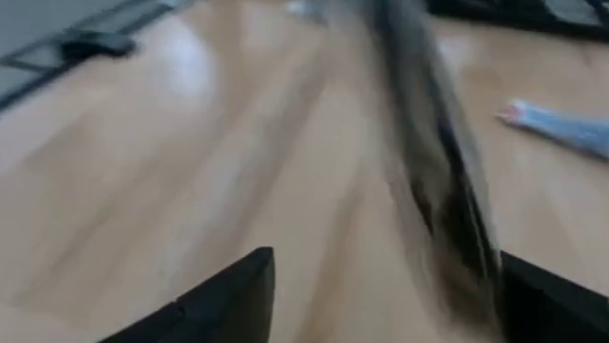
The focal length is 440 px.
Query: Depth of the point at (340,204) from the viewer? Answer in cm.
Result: 23.4 centimeters.
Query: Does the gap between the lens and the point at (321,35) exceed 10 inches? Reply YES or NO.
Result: YES.
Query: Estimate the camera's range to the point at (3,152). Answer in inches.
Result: 10.0 inches.
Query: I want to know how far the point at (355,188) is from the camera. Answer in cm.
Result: 24.5 centimeters.
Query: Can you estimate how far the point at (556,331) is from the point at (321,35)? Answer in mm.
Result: 398 millimeters.
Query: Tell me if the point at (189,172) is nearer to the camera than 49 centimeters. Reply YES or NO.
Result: YES.
